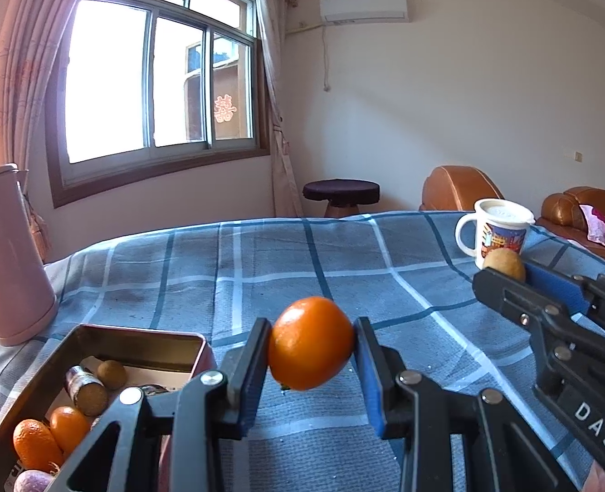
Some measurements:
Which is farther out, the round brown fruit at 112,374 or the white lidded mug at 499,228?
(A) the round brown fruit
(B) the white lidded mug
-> B
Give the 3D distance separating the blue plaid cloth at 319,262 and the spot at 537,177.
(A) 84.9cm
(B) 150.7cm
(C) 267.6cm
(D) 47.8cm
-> C
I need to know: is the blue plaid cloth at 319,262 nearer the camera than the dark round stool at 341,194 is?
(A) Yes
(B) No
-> A
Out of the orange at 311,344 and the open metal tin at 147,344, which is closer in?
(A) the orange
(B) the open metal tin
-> A
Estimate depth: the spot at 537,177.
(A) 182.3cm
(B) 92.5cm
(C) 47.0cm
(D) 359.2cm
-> A
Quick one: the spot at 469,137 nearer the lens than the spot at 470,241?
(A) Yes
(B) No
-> B
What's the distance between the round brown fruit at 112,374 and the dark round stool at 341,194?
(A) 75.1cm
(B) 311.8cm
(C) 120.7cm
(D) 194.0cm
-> D
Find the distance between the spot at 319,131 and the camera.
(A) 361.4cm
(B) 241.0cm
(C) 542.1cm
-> B
